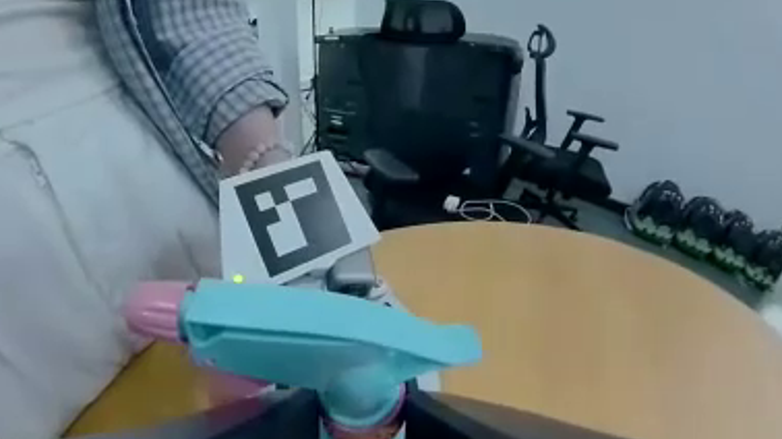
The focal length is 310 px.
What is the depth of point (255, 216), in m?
0.15
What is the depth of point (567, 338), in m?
0.30
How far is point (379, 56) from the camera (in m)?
1.24
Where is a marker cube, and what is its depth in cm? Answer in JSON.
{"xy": [296, 220], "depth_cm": 16.3}
